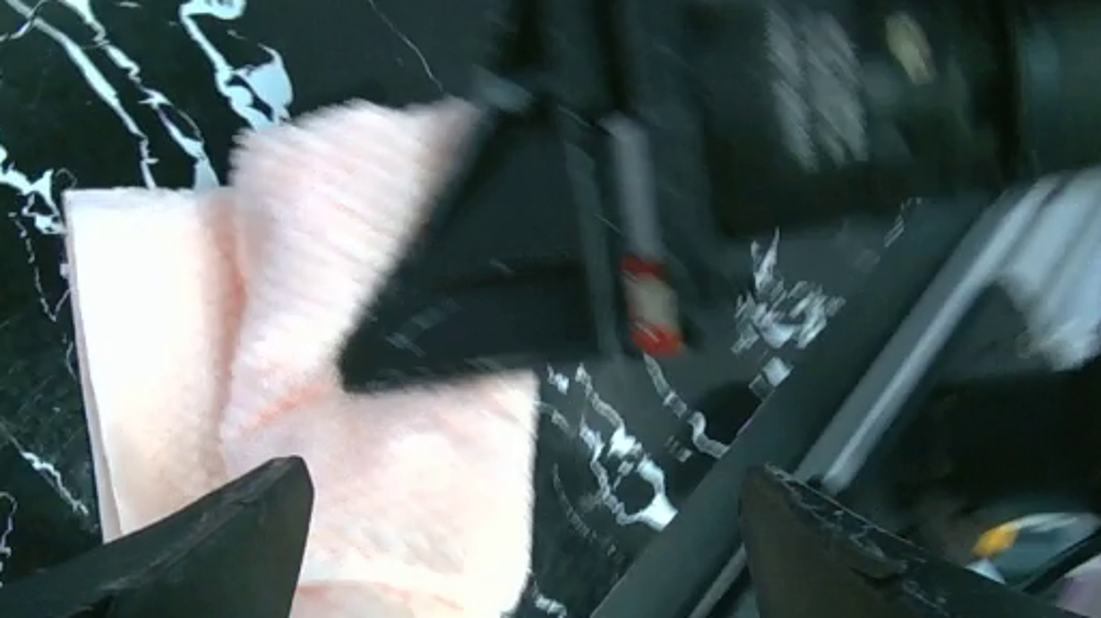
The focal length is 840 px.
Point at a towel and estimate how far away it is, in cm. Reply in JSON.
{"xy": [219, 299], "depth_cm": 22.8}
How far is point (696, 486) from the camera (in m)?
0.32
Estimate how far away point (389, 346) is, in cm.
20.9
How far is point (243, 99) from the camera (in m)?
0.26
